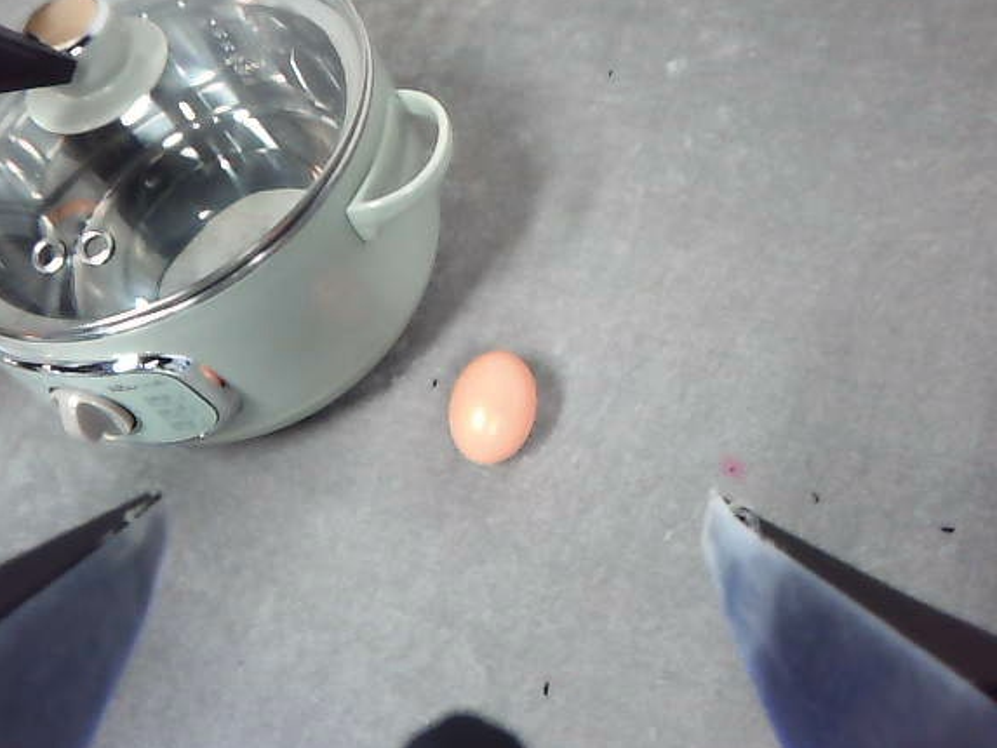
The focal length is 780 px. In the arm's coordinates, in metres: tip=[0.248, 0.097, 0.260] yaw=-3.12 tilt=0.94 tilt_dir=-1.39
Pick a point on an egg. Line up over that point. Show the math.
Egg: pixel (491, 406)
Spot straight below the gripper: (571, 717)
Gap right in the picture ≈ -0.025 m
Gap up in the picture ≈ 0.132 m
Picture right, in the arm's axes = (cos(yaw), sin(yaw)) = (cos(-3.12), sin(-3.12)) = (-1.000, -0.022)
Picture up, in the arm's axes = (-sin(yaw), cos(yaw)) = (0.022, -1.000)
Move = gap right * picture right + gap up * picture up = -0.025 * (-1.000, -0.022) + 0.132 * (0.022, -1.000) = (0.028, -0.131) m
Goal = tip + move = (0.248, 0.097) + (0.028, -0.131) = (0.276, -0.034) m
Distance to move = sqrt(0.028^2 + (-0.131)^2) = 0.134 m
Already lined up (within 0.02 m)? 0.134 >= 0.02, so no
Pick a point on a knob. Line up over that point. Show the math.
Knob: pixel (93, 56)
Spot straight below the gripper: (571, 717)
Gap right in the picture ≈ -0.168 m
Gap up in the picture ≈ 0.235 m
Picture right, in the arm's axes = (cos(yaw), sin(yaw)) = (cos(-3.12), sin(-3.12)) = (-1.000, -0.022)
Picture up, in the arm's axes = (-sin(yaw), cos(yaw)) = (0.022, -1.000)
Move = gap right * picture right + gap up * picture up = -0.168 * (-1.000, -0.022) + 0.235 * (0.022, -1.000) = (0.173, -0.231) m
Goal = tip + move = (0.248, 0.097) + (0.173, -0.231) = (0.421, -0.134) m
Distance to move = sqrt(0.173^2 + (-0.231)^2) = 0.289 m
Already lined up (within 0.02 m)? 0.289 >= 0.02, so no
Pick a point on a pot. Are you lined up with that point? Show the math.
Pot: pixel (291, 324)
Spot straight below the gripper: (571, 717)
Gap right in the picture ≈ -0.107 m
Gap up in the picture ≈ 0.152 m
Picture right, in the arm's axes = (cos(yaw), sin(yaw)) = (cos(-3.12), sin(-3.12)) = (-1.000, -0.022)
Picture up, in the arm's axes = (-sin(yaw), cos(yaw)) = (0.022, -1.000)
Move = gap right * picture right + gap up * picture up = -0.107 * (-1.000, -0.022) + 0.152 * (0.022, -1.000) = (0.110, -0.150) m
Goal = tip + move = (0.248, 0.097) + (0.110, -0.150) = (0.358, -0.053) m
Distance to move = sqrt(0.110^2 + (-0.150)^2) = 0.186 m
Lined up (within 0.02 m)? 0.186 >= 0.02, so no
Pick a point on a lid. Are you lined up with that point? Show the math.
Lid: pixel (145, 138)
Spot straight below the gripper: (571, 717)
Gap right in the picture ≈ -0.215 m
Gap up in the picture ≈ 0.299 m
Picture right, in the arm's axes = (cos(yaw), sin(yaw)) = (cos(-3.12), sin(-3.12)) = (-1.000, -0.022)
Picture up, in the arm's axes = (-sin(yaw), cos(yaw)) = (0.022, -1.000)
Move = gap right * picture right + gap up * picture up = -0.215 * (-1.000, -0.022) + 0.299 * (0.022, -1.000) = (0.222, -0.294) m
Goal = tip + move = (0.248, 0.097) + (0.222, -0.294) = (0.470, -0.197) m
Distance to move = sqrt(0.222^2 + (-0.294)^2) = 0.368 m
Lined up (within 0.02 m)? 0.368 >= 0.02, so no
